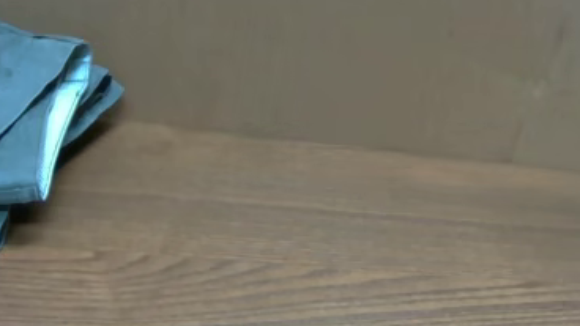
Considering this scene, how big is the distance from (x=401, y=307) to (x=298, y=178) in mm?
199

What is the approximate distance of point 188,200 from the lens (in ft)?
1.52

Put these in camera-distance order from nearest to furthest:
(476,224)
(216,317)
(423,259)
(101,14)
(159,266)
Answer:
(216,317) → (159,266) → (423,259) → (476,224) → (101,14)

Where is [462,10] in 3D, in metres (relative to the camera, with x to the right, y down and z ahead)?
(0.191, -0.168, 0.570)

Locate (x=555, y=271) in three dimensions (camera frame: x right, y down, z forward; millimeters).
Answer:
(235, 96, 435)

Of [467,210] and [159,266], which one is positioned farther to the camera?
[467,210]

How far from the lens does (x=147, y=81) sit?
1.905 feet

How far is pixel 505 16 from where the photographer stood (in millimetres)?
578

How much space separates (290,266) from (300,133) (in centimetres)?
25.7

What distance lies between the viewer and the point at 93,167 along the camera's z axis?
49.4cm

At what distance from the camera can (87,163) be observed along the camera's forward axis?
0.50m

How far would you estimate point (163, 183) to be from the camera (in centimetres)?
48.7

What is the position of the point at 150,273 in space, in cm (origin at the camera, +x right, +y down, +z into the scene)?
(-10.0, 8.0, 36.9)

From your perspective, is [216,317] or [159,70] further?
[159,70]

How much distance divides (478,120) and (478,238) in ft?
0.71

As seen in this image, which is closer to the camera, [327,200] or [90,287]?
[90,287]

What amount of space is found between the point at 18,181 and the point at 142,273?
0.337 feet

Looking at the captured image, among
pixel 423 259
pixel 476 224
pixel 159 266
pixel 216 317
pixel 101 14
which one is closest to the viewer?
pixel 216 317

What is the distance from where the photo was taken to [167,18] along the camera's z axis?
551mm

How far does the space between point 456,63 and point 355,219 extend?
249mm

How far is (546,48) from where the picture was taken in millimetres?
599

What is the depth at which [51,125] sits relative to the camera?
0.40m

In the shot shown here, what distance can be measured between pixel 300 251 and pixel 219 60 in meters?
0.26
